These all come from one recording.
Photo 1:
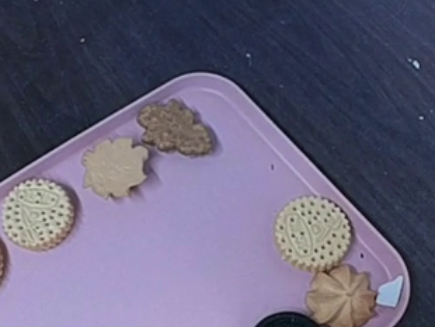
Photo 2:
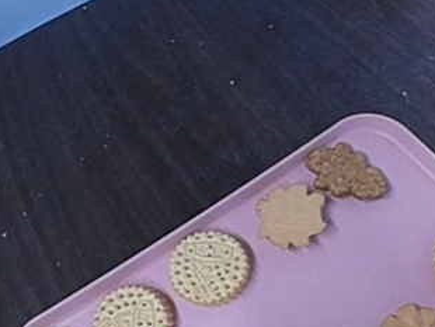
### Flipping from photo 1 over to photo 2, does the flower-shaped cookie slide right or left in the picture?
Right

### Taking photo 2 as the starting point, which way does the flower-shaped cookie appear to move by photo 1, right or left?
Left

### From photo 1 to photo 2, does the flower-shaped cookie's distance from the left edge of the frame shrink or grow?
Grow

